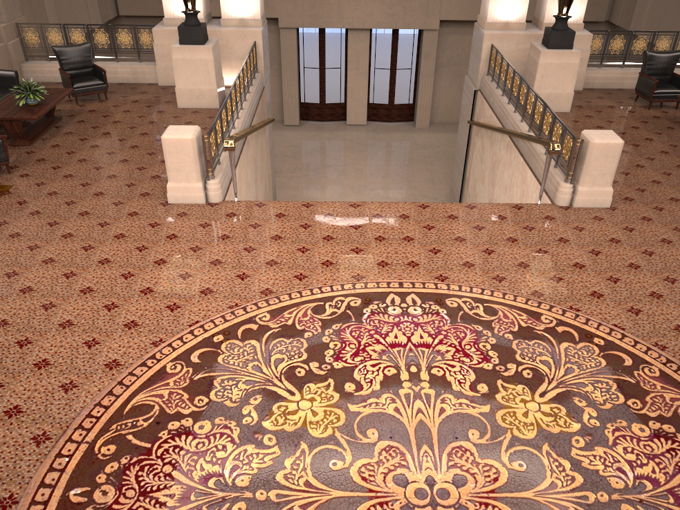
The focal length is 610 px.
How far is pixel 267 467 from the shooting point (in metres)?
3.95

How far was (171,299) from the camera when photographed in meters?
5.65

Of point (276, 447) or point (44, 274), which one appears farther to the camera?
point (44, 274)

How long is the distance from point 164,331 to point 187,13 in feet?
22.0

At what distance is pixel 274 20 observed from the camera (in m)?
18.2

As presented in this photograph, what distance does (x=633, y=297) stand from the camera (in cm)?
578

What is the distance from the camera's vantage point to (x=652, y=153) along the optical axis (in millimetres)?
9060

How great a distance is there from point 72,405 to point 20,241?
287 centimetres

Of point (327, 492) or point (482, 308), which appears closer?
point (327, 492)

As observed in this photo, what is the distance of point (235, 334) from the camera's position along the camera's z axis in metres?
5.22

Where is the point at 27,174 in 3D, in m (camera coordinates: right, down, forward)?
(-4.08, -1.03, 8.14)

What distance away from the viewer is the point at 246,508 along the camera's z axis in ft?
12.0

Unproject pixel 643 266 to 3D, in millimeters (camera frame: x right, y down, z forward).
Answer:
(3118, 116, 6280)

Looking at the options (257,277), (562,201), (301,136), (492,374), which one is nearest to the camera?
(492,374)

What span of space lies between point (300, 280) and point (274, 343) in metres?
1.00

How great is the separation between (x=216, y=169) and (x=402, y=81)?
40.7ft

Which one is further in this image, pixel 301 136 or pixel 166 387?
pixel 301 136

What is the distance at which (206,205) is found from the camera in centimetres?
739

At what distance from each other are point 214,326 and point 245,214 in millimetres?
2196

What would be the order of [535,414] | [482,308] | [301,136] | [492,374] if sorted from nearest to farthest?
[535,414] < [492,374] < [482,308] < [301,136]

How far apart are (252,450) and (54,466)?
1.31m

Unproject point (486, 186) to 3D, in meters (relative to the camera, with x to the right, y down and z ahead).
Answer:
(2.57, -1.18, 10.88)

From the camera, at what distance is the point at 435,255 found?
6419mm
